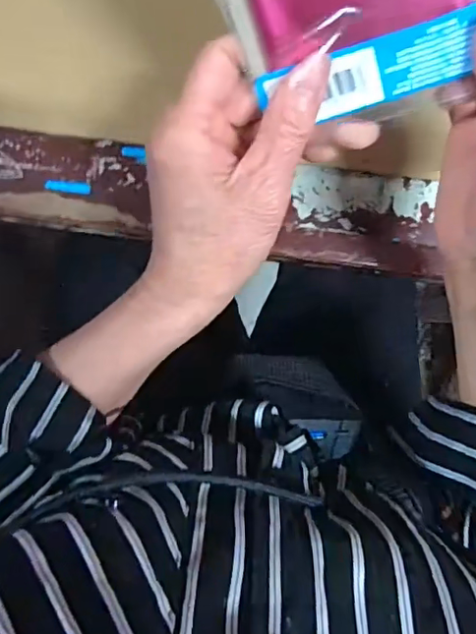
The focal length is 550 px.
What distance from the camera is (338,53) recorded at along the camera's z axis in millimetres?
232

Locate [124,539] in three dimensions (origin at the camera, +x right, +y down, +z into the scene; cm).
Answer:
(-4.4, 8.3, 22.5)

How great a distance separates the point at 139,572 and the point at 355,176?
0.868 ft

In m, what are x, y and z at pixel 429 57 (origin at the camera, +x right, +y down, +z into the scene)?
(0.085, -0.116, 0.232)

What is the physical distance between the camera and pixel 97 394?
0.276m

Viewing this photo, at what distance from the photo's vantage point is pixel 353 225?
36.0 centimetres

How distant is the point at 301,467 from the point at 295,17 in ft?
0.735

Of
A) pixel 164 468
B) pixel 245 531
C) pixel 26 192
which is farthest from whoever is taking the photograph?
pixel 26 192

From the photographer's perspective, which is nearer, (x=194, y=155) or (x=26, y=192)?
(x=194, y=155)

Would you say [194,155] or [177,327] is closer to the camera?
[194,155]

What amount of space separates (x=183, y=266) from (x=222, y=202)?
0.116 feet

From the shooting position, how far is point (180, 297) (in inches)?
10.19

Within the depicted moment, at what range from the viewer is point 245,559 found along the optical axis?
0.240 m

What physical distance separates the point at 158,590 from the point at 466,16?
0.850 feet

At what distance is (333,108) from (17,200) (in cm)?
20.1

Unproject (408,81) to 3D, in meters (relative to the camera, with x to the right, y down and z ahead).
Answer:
(0.077, -0.107, 0.238)

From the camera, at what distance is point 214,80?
0.234 meters

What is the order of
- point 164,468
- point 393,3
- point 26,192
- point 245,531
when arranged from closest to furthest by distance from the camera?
1. point 393,3
2. point 245,531
3. point 164,468
4. point 26,192

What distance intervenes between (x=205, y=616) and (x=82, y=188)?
24.5 cm

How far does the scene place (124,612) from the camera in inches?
8.05

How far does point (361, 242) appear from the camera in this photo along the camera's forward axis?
1.156ft

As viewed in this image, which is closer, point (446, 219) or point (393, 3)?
point (393, 3)

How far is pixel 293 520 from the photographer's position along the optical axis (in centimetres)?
26.0
